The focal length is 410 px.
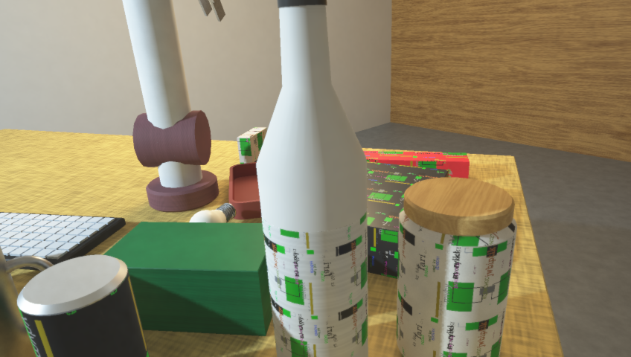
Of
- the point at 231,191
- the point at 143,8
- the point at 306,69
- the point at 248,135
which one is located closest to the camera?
the point at 306,69

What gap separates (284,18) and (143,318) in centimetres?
31.6

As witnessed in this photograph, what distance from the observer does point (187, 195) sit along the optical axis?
65.5cm

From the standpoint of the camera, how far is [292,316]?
0.949ft

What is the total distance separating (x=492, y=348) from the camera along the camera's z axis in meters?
0.318

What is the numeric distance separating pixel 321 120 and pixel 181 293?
23.1 centimetres

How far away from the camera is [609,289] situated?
65.65 inches

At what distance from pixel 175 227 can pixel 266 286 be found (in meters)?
0.131

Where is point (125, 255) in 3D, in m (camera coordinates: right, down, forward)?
(-0.185, 0.075, 0.399)

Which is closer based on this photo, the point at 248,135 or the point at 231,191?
the point at 231,191

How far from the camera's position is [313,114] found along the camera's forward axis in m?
0.250

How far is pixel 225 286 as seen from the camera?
1.219ft

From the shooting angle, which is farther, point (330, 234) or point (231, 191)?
point (231, 191)

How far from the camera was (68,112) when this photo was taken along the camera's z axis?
8.172 ft

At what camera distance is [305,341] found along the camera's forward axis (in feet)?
0.961

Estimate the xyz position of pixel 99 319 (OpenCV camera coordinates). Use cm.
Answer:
(-13.8, 9.0, 26.2)

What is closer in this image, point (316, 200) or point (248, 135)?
point (316, 200)

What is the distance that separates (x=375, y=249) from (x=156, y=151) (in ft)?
1.258

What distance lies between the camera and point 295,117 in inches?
9.87

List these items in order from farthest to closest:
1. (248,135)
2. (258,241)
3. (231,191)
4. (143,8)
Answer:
(248,135) → (231,191) → (143,8) → (258,241)

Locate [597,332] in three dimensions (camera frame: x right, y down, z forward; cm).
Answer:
(100.0, 54.7, 144.9)

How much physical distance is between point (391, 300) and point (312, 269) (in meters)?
0.189

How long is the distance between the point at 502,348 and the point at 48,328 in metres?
0.349
